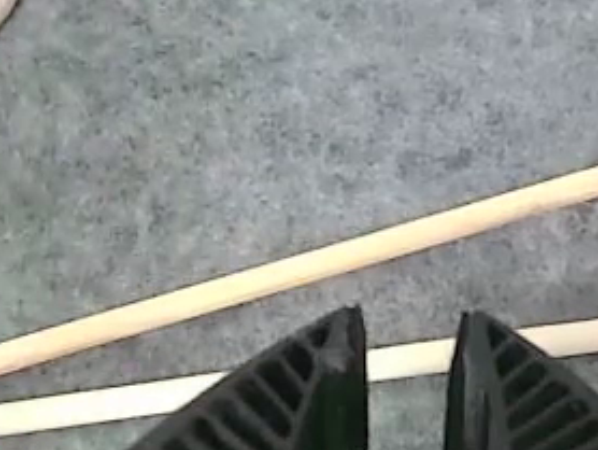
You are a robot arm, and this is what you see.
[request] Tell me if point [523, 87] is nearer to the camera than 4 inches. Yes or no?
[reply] No.
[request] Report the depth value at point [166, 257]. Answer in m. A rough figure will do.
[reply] Its depth is about 0.19 metres.
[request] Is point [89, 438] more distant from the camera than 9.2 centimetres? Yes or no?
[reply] Yes.
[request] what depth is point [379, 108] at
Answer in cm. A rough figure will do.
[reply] 19 centimetres or so.
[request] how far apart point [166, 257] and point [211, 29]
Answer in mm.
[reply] I get 51 millimetres.
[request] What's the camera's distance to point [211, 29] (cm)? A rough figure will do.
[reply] Roughly 21 centimetres.
